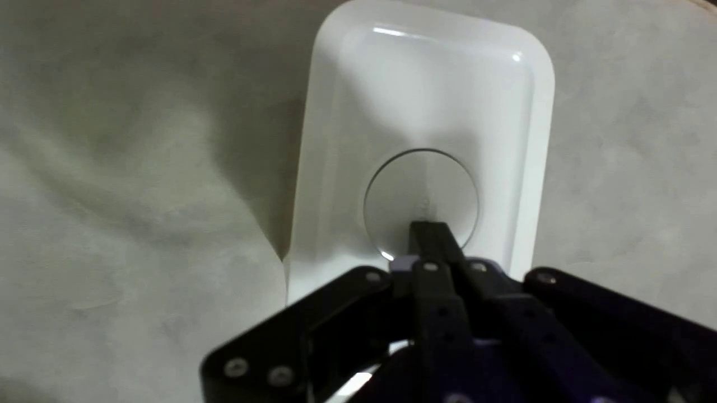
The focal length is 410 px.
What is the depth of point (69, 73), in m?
0.279
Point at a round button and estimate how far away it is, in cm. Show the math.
Location: (422, 188)
Edge pixels: (364, 211), (476, 192)
Size in pixels = √((476 − 364)² + (211 − 192)²) = 114 px
Actual size ≈ 5.2 cm
Distance = focal length × actual size ÷ size in pixels = 410 × 5.2 ÷ 114 = 18.7 cm
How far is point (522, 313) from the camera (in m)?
0.097
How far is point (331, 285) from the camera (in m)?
0.116
